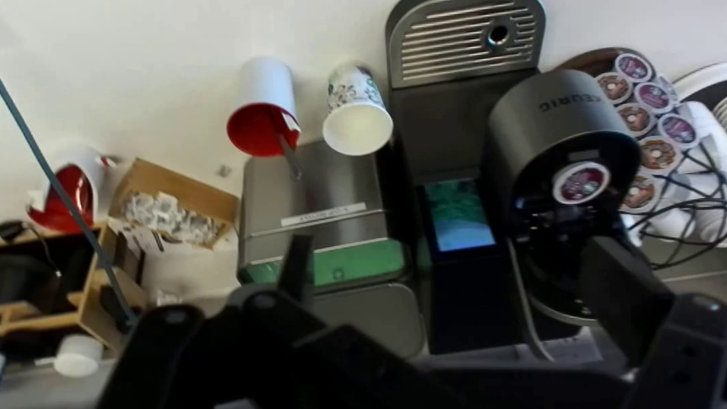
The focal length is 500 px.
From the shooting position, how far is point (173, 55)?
0.646 m

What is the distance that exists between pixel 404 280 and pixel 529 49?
35.6 centimetres

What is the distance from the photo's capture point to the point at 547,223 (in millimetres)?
500

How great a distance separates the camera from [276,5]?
60.8 centimetres

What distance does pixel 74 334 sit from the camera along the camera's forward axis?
0.760m

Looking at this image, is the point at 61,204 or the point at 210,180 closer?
the point at 61,204

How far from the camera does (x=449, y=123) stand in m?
0.614

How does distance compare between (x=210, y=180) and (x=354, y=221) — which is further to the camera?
(x=210, y=180)

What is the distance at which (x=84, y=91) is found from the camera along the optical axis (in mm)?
671

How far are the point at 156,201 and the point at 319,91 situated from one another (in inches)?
11.82

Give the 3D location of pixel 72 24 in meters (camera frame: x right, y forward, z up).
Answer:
(-0.355, 0.598, 0.220)

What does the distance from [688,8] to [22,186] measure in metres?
1.016

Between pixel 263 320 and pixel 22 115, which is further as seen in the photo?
pixel 22 115

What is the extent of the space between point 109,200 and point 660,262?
2.731ft

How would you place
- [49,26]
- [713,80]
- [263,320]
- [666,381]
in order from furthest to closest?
[713,80] → [49,26] → [263,320] → [666,381]

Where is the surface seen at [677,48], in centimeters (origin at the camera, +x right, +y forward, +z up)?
(44.5, 71.5, 22.2)

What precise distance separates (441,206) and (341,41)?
0.891ft

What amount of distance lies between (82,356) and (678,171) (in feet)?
2.796

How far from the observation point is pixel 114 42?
62.3cm

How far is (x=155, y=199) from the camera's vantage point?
749 millimetres

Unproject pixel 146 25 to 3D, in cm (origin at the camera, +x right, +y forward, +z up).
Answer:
(-27.0, 61.1, 22.3)

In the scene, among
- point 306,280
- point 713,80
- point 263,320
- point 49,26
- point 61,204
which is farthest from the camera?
point 713,80

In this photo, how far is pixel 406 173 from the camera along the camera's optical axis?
0.596m
